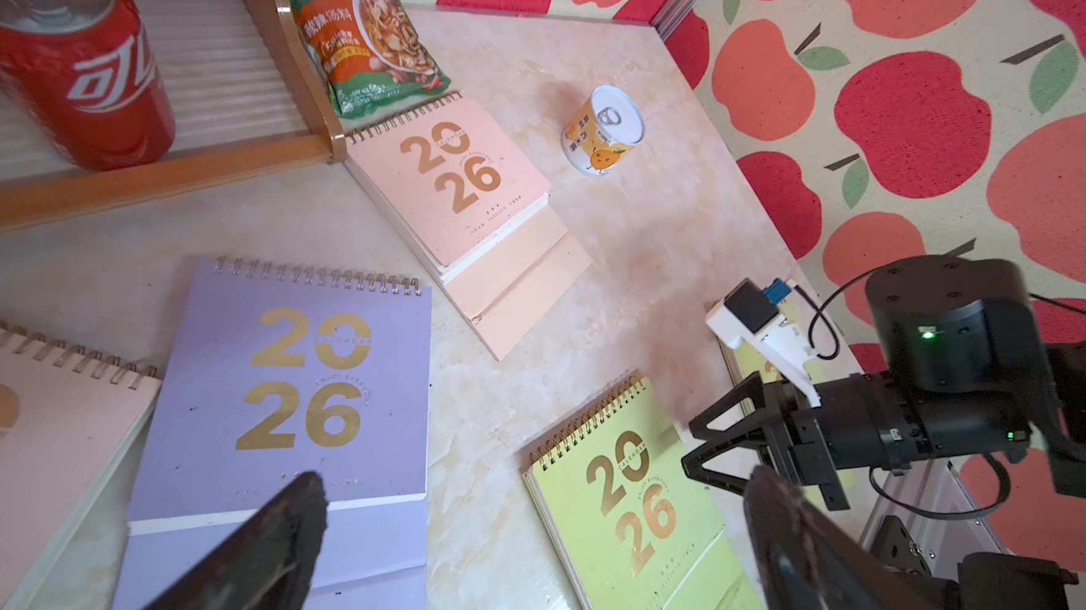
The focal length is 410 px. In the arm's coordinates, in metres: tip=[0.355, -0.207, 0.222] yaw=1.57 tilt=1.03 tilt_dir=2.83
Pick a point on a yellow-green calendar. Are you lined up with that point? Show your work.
Yellow-green calendar: pixel (631, 521)
Where the gripper would land if lowered straight down: (376, 487)
Offset right in the image ≈ 0.200 m
Offset up in the image ≈ -0.023 m
Image right, in the arm's axes = (cos(yaw), sin(yaw)) = (cos(1.57), sin(1.57)) = (0.001, 1.000)
Image up, in the arm's axes = (-sin(yaw), cos(yaw)) = (-1.000, 0.001)
Move = offset right * image right + offset up * image up = 0.200 * (0.001, 1.000) + (-0.023) * (-1.000, 0.001) = (0.023, 0.200) m
Goal = tip + move = (0.355, -0.207) + (0.023, 0.200) = (0.378, -0.007) m
Distance to move = sqrt(0.023^2 + 0.200^2) = 0.201 m
Lined up (within 0.02 m)? 0.201 >= 0.02, so no
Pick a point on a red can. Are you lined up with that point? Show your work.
Red can: pixel (42, 12)
Where the gripper would land if lowered straight down: (376, 487)
Offset right in the image ≈ -0.184 m
Offset up in the image ≈ 0.169 m
Image right, in the arm's axes = (cos(yaw), sin(yaw)) = (cos(1.57), sin(1.57)) = (0.001, 1.000)
Image up, in the arm's axes = (-sin(yaw), cos(yaw)) = (-1.000, 0.001)
Move = offset right * image right + offset up * image up = -0.184 * (0.001, 1.000) + 0.169 * (-1.000, 0.001) = (-0.169, -0.184) m
Goal = tip + move = (0.355, -0.207) + (-0.169, -0.184) = (0.186, -0.391) m
Distance to move = sqrt((-0.169)^2 + (-0.184)^2) = 0.250 m
Lined up (within 0.02 m)? 0.250 >= 0.02, so no
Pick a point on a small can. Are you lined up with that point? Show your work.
Small can: pixel (607, 127)
Where the gripper would land if lowered straight down: (376, 487)
Offset right in the image ≈ 0.176 m
Offset up in the image ≈ 0.316 m
Image right, in the arm's axes = (cos(yaw), sin(yaw)) = (cos(1.57), sin(1.57)) = (0.001, 1.000)
Image up, in the arm's axes = (-sin(yaw), cos(yaw)) = (-1.000, 0.001)
Move = offset right * image right + offset up * image up = 0.176 * (0.001, 1.000) + 0.316 * (-1.000, 0.001) = (-0.316, 0.176) m
Goal = tip + move = (0.355, -0.207) + (-0.316, 0.176) = (0.039, -0.031) m
Distance to move = sqrt((-0.316)^2 + 0.176^2) = 0.362 m
Lined up (within 0.02 m)? 0.362 >= 0.02, so no
